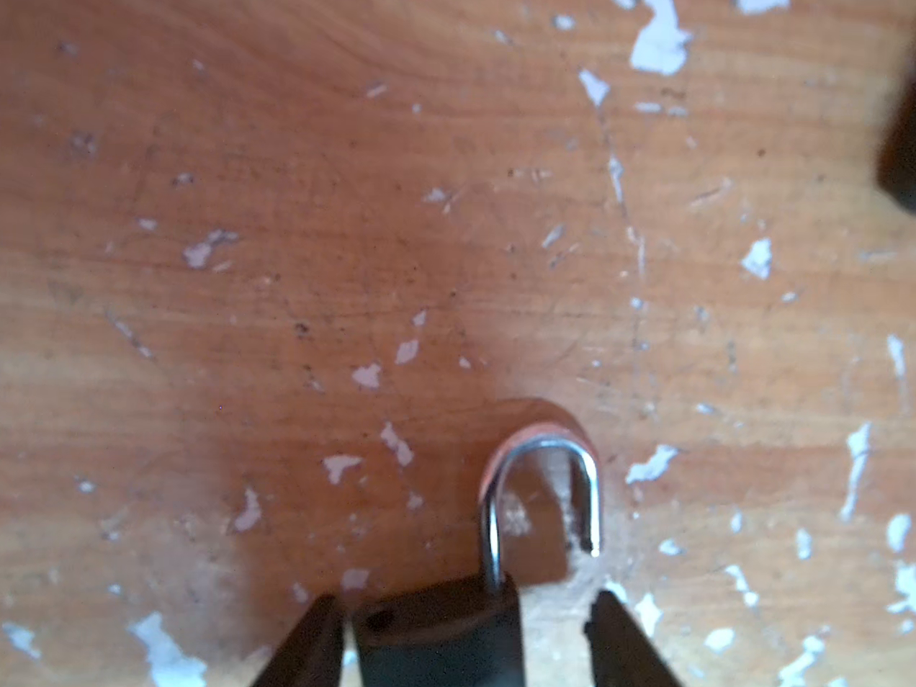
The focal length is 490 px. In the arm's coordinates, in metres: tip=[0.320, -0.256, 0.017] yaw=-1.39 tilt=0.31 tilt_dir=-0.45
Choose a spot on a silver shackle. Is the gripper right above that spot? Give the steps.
Silver shackle: at (543, 436)
Going straight down, the gripper lands at: (456, 621)
Gap right in the picture ~ 0.018 m
Gap up in the picture ~ 0.032 m
Picture right, in the arm's axes = (cos(yaw), sin(yaw)) = (cos(-1.39), sin(-1.39)) = (0.180, -0.984)
Picture up, in the arm's axes = (-sin(yaw), cos(yaw)) = (0.984, 0.180)
Move = gap right * picture right + gap up * picture up = 0.018 * (0.180, -0.984) + 0.032 * (0.984, 0.180) = (0.035, -0.012) m
Goal = tip + move = (0.320, -0.256) + (0.035, -0.012) = (0.355, -0.268) m
Length of the move = sqrt(0.035**2 + (-0.012)**2) = 0.037 m
Lined up (within 0.02 m)? 0.037 >= 0.02, so no
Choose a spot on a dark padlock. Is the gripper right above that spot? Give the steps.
Dark padlock: at (442, 661)
Going straight down, the gripper lands at: (456, 621)
Gap right in the picture ~ -0.004 m
Gap up in the picture ~ -0.004 m
Picture right, in the arm's axes = (cos(yaw), sin(yaw)) = (cos(-1.39), sin(-1.39)) = (0.180, -0.984)
Picture up, in the arm's axes = (-sin(yaw), cos(yaw)) = (0.984, 0.180)
Move = gap right * picture right + gap up * picture up = -0.004 * (0.180, -0.984) + (-0.004) * (0.984, 0.180) = (-0.005, 0.003) m
Goal = tip + move = (0.320, -0.256) + (-0.005, 0.003) = (0.315, -0.253) m
Length of the move = sqrt((-0.005)**2 + 0.003**2) = 0.006 m
Lined up (within 0.02 m)? 0.006 < 0.02, so yes
